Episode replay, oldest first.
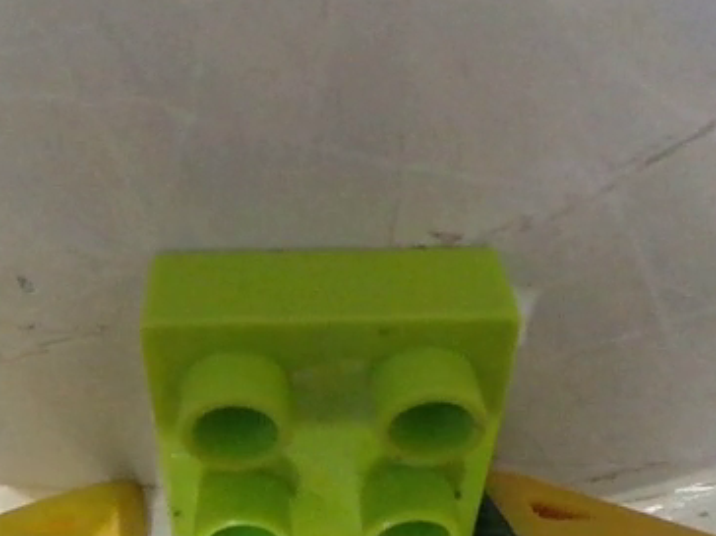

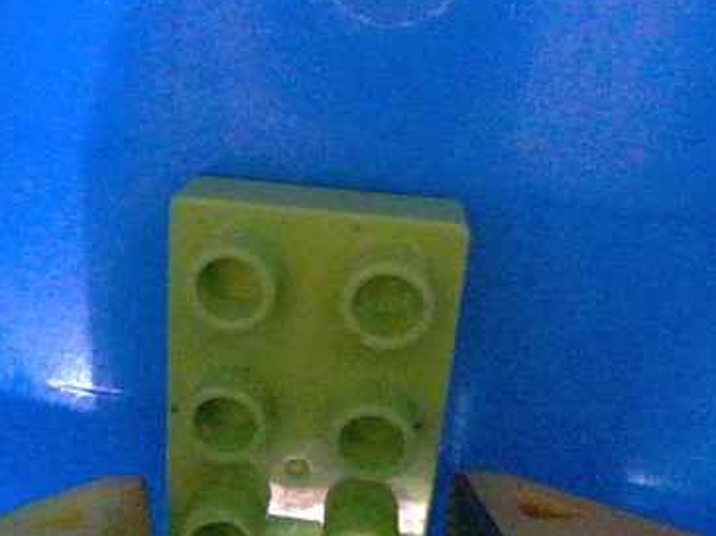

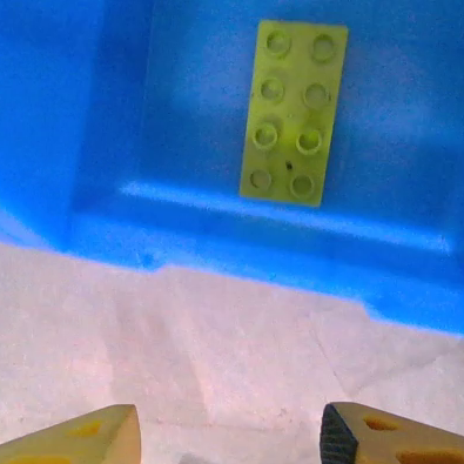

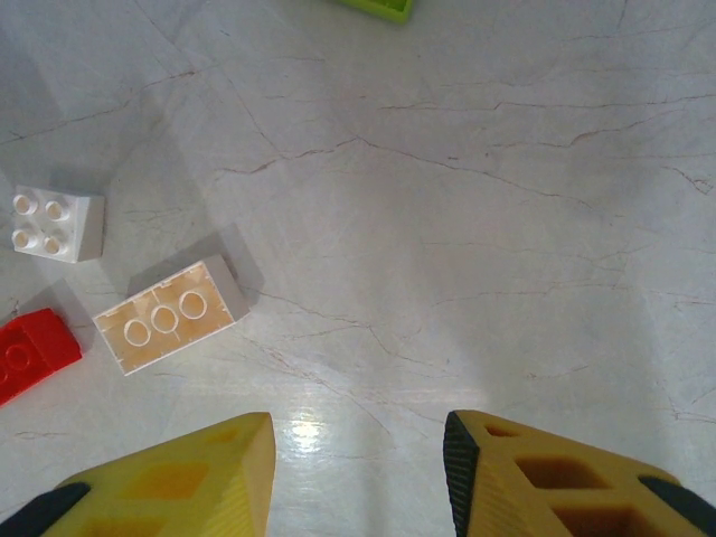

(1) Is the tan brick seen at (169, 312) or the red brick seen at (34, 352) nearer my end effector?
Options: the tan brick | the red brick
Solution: the tan brick
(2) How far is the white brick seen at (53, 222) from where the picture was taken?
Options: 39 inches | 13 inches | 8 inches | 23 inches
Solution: 8 inches
